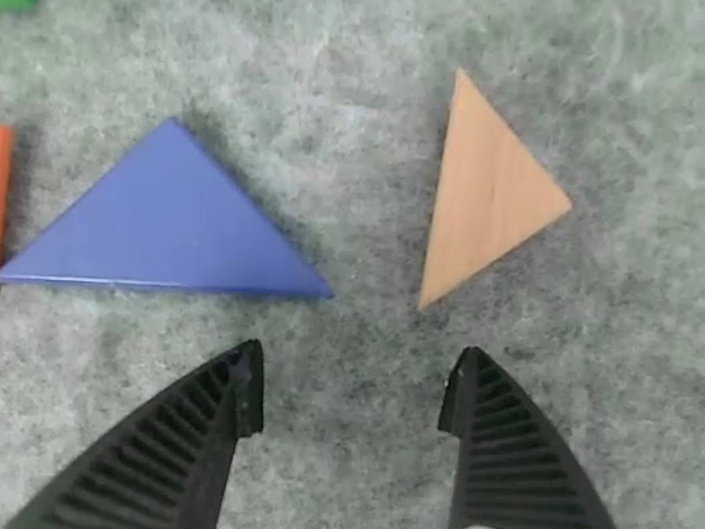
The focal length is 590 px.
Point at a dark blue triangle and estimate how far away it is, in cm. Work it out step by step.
Location: (164, 221)
Edge pixels: (162, 286), (171, 119)
Size in pixels = √((171 - 162)² + (286 - 119)²) = 167 px
Actual size ≈ 3.3 cm
Depth = focal length · actual size / size in pixels = 590 · 3.3 / 167 = 11.7 cm
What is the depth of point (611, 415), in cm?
12.8
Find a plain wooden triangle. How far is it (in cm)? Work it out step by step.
Location: (485, 195)
Edge pixels: (437, 188), (568, 209)
Size in pixels = √((568 - 437)² + (209 - 188)²) = 133 px
Actual size ≈ 2.5 cm
Depth = focal length · actual size / size in pixels = 590 · 2.5 / 133 = 11.1 cm
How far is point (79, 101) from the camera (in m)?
0.119
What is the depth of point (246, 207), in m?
0.116
